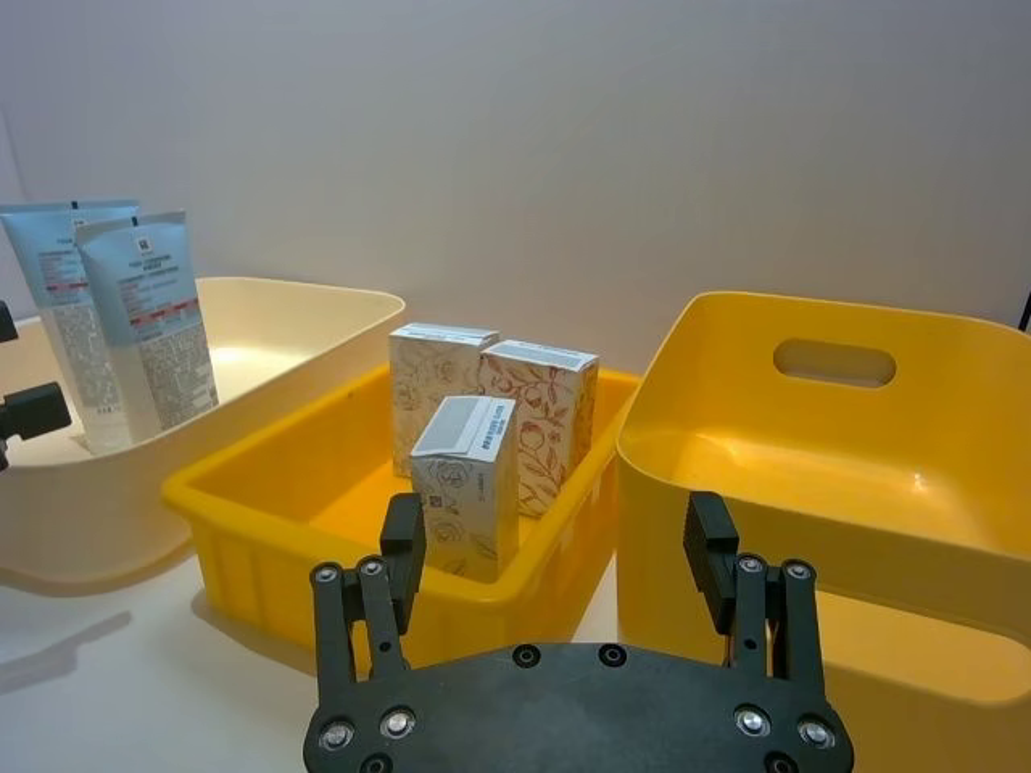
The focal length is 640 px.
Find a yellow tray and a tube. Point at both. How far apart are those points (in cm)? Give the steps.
Yellow tray: at (861, 434), depth ≈ 46.1 cm
Tube: at (134, 256), depth ≈ 34.0 cm
Offset in the image plane ≈ 47.1 cm
Depth offset = 46.1 − 34.0 = 12.1 cm
Straight-line distance = √(offset in the image plane² + depth offset²) = √(47.1² + 12.1²) = 48.6 cm
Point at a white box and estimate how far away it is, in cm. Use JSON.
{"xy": [463, 458], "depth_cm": 25.0}
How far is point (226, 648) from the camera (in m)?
0.293
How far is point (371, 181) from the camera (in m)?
0.552
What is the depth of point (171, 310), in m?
0.361
